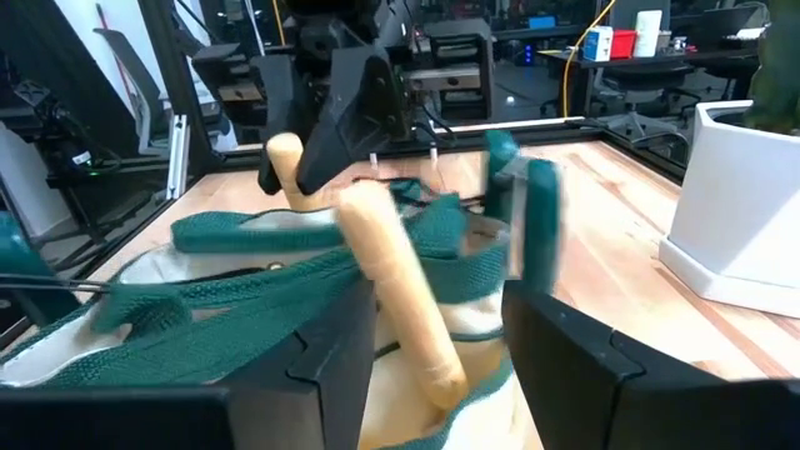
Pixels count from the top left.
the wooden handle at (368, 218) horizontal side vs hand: left
